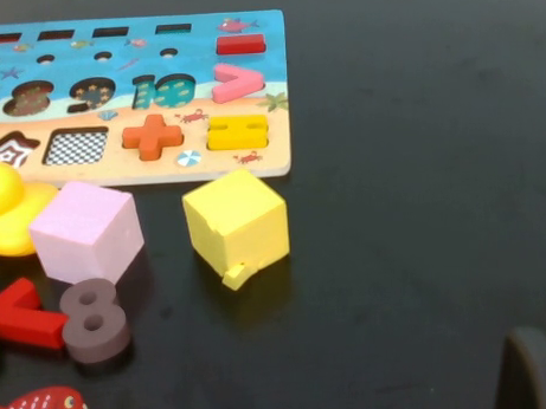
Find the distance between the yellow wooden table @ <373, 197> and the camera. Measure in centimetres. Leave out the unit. Yellow wooden table not visible
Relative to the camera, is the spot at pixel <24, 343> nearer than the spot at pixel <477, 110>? Yes
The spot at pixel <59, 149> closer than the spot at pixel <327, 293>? No
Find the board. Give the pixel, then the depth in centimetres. <270, 31>, 43.7 centimeters
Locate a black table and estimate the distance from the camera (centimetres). <460, 125>, 35.9 centimeters
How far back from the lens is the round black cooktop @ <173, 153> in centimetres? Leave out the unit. Round black cooktop not found
